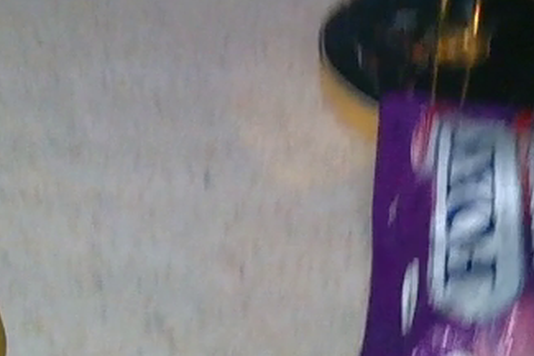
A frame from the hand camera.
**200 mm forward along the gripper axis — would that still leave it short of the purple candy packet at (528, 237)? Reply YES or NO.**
NO.

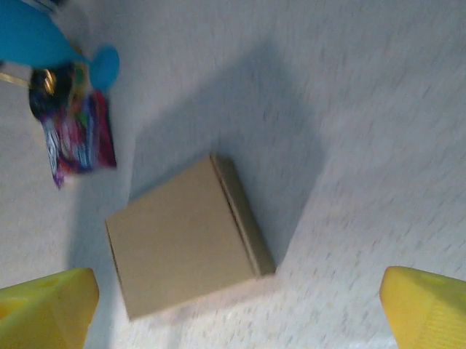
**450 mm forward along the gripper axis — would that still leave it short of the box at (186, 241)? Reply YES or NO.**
NO.

